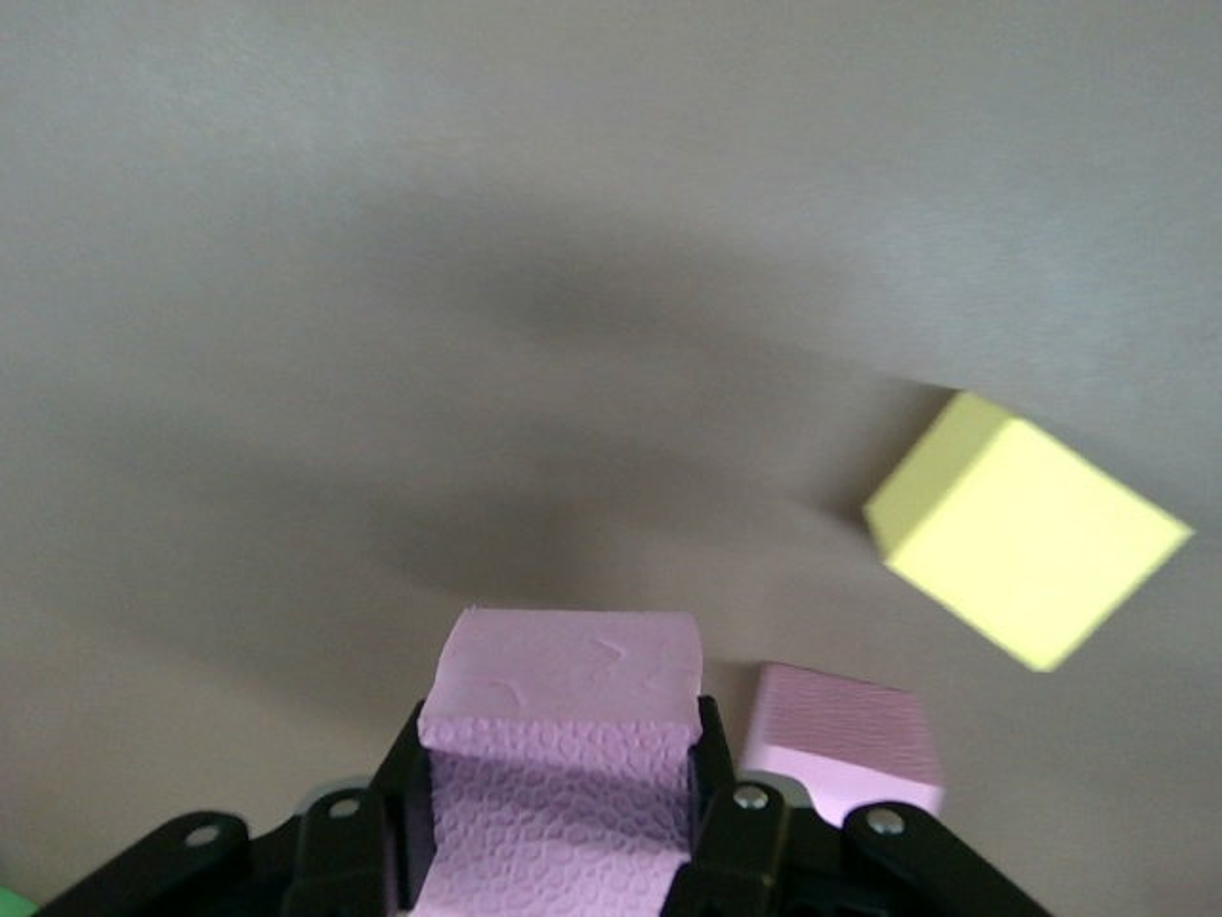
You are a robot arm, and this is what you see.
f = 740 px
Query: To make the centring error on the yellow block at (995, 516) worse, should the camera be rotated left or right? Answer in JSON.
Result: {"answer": "left"}
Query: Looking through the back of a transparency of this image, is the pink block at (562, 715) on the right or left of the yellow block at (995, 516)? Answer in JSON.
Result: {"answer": "right"}
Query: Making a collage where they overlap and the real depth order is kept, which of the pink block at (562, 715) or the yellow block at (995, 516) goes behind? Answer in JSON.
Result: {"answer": "the yellow block"}
